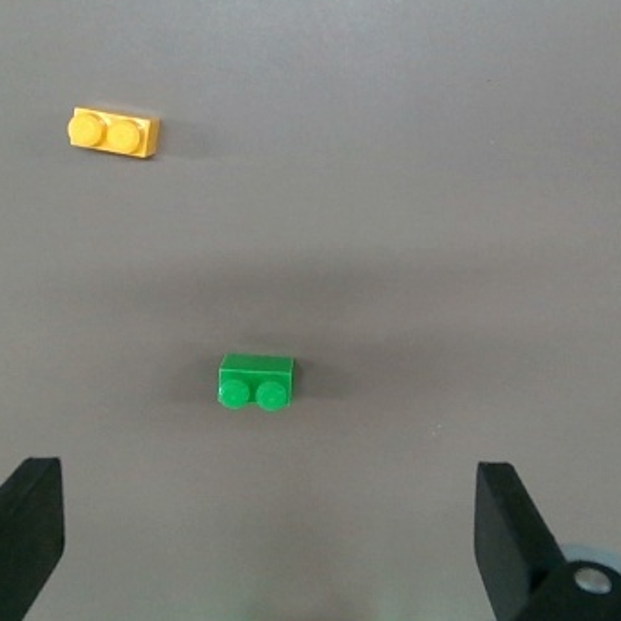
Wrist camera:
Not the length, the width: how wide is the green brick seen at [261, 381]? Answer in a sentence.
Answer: The green brick seen at [261, 381] has a width of 43 mm.
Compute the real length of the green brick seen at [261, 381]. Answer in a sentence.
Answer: The object referred to as the green brick seen at [261, 381] is roughly 61 mm long.
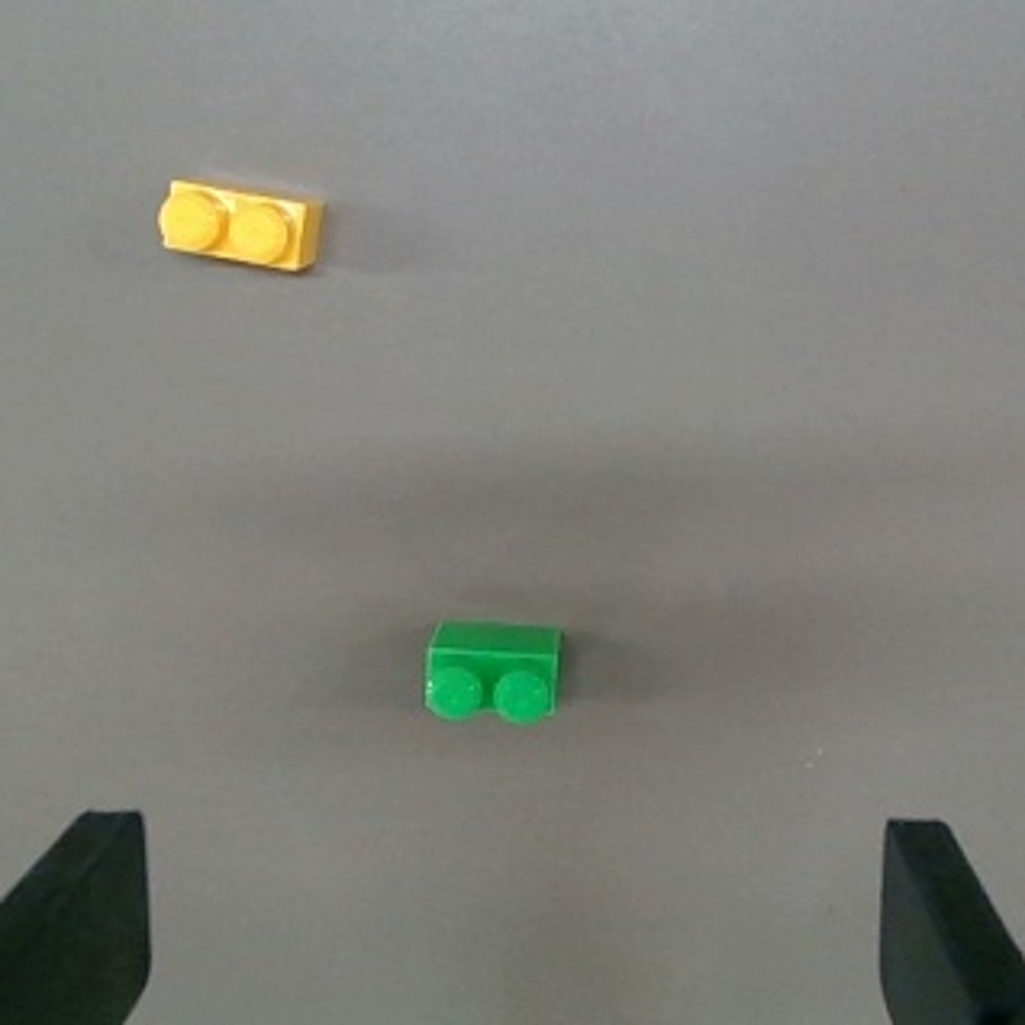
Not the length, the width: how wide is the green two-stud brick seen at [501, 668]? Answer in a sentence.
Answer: The green two-stud brick seen at [501, 668] has a width of 42 mm.
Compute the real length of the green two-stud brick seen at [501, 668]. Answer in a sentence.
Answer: The object referred to as the green two-stud brick seen at [501, 668] is roughly 63 mm long.
